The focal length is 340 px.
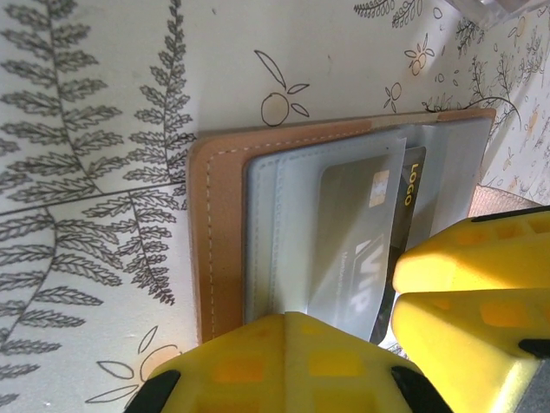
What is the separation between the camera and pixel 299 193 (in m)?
0.082

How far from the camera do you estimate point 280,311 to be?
0.304 feet

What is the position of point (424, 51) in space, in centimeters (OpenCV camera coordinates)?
(5.1, -5.3, 11.4)

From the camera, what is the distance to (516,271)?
110 millimetres

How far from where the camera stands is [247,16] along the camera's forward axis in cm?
6.8

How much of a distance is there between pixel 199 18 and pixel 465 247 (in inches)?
4.31

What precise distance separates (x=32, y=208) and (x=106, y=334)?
0.031 metres

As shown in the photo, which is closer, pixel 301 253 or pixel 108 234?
pixel 108 234

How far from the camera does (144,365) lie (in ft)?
0.258

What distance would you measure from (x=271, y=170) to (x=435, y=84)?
0.088 meters

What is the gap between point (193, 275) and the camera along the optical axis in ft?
0.258

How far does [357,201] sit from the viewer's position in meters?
0.098

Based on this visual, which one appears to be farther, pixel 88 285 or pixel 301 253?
pixel 301 253

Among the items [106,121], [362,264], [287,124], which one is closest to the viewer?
[106,121]

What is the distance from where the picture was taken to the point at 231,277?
81 mm

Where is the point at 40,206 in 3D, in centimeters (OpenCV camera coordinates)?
(-3.8, 0.0, 5.5)

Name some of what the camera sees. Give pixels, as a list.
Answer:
- clear pocket [354, 232]
